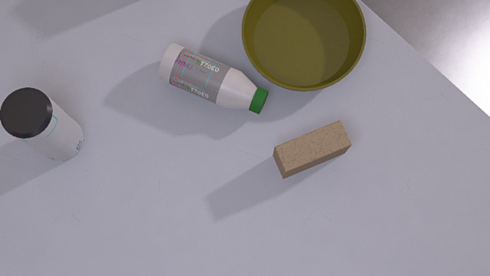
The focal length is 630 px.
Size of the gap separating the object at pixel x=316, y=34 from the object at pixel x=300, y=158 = 4.5 centimeters
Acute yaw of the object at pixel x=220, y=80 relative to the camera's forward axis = 66°
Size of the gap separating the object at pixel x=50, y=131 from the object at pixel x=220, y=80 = 10.9 centimeters
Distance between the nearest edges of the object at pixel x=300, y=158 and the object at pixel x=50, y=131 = 22.7 centimeters
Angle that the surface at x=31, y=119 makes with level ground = 0°
